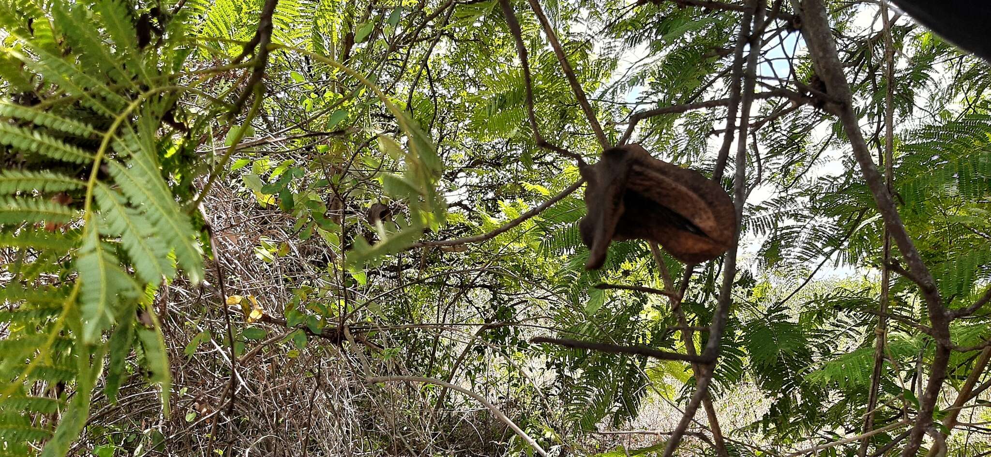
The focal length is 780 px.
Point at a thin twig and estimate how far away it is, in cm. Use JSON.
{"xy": [620, 348], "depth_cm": 34.8}
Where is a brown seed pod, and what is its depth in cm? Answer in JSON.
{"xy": [654, 207], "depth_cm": 40.5}
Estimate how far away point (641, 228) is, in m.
0.408
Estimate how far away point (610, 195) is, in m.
0.383
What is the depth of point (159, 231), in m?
0.317
